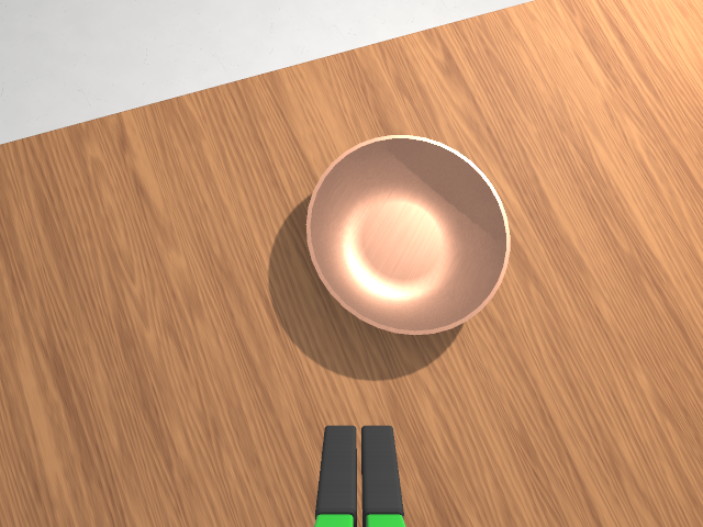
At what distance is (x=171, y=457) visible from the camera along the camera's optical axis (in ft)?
0.963

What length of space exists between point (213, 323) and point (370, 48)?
278 mm

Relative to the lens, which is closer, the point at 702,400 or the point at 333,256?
the point at 333,256

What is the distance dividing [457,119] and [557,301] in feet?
0.593

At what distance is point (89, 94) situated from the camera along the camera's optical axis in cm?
105.5

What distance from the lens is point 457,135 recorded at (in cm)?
38.5

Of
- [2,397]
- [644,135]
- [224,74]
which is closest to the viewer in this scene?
[2,397]

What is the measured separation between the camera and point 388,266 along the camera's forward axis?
0.343m

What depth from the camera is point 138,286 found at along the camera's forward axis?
0.317 m

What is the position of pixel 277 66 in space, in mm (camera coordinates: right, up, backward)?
(-196, 522, -1146)

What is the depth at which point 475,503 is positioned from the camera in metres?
0.314

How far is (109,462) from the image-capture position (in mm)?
288

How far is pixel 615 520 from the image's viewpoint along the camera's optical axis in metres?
0.325

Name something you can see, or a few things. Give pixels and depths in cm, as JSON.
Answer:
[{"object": "bowl", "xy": [408, 234], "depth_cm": 35.2}]

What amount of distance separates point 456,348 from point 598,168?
219 millimetres

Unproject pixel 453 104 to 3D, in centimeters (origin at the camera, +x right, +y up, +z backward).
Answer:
(9.2, 14.4, -39.2)

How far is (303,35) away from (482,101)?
0.948m

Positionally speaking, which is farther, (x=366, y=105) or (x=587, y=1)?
(x=587, y=1)
